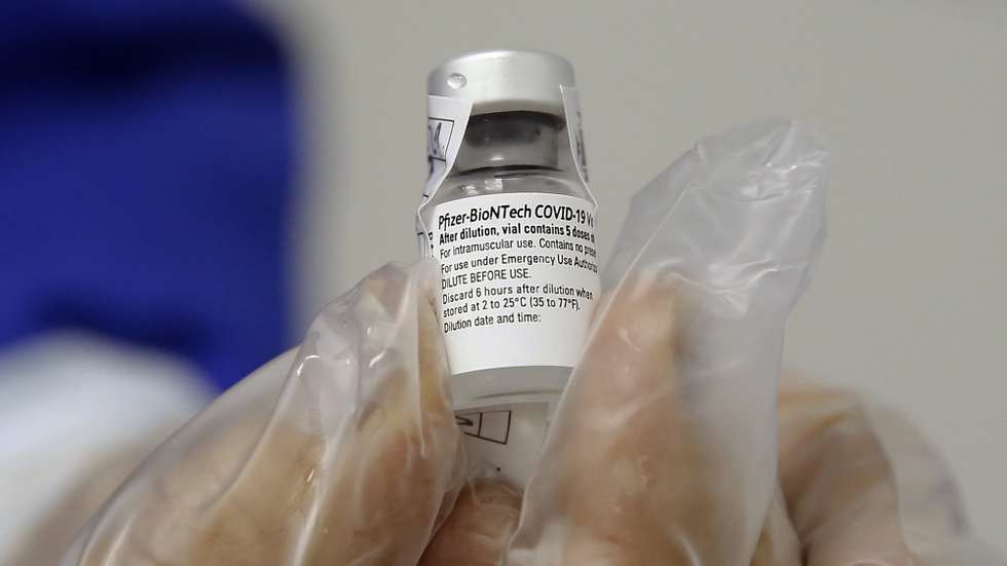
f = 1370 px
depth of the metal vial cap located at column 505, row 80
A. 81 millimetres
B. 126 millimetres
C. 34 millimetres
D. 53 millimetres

B

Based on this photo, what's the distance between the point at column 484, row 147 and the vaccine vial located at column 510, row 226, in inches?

0.4 inches.

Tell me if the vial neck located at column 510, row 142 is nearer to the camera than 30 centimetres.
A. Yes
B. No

A

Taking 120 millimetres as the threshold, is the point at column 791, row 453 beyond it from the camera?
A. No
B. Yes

B

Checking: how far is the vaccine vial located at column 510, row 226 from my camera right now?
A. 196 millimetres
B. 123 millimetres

B

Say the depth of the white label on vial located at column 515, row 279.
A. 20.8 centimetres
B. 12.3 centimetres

B

